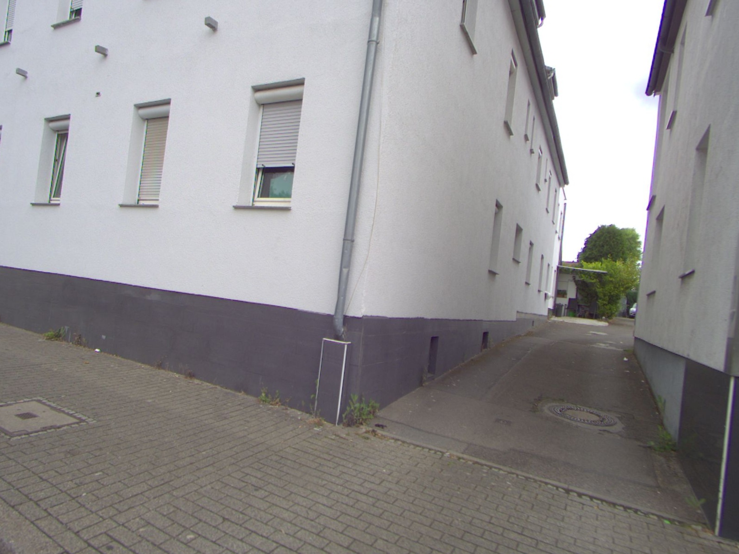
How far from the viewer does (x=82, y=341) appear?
652cm

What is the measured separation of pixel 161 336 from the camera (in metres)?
5.79

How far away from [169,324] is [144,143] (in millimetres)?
2703

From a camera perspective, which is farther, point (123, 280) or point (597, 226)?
point (597, 226)

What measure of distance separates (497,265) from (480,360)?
247cm

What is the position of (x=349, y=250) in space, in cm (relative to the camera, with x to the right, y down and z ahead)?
(-20, -25, 456)

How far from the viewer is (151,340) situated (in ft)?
19.3

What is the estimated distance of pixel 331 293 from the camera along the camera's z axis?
4.77 meters

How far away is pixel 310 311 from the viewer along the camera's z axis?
16.0ft

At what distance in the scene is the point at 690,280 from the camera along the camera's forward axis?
520 cm

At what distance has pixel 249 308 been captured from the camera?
519cm

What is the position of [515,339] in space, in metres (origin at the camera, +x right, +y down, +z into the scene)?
(3.89, 1.61, 12.38)

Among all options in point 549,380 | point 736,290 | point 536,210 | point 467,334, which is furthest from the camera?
point 536,210

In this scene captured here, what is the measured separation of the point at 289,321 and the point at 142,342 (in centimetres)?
245

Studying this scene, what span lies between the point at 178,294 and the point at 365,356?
2696 mm

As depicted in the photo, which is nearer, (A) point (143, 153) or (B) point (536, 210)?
(A) point (143, 153)

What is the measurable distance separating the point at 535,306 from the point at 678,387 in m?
11.5

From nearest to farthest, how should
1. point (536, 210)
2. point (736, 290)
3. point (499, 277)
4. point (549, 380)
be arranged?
point (736, 290)
point (549, 380)
point (499, 277)
point (536, 210)

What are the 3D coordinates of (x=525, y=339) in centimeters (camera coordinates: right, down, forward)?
(424, 165, 1266)

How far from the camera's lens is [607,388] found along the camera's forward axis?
7.48 meters

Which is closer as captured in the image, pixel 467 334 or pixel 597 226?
pixel 467 334

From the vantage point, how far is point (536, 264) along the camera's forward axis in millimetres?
15912

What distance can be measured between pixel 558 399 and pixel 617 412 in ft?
2.34
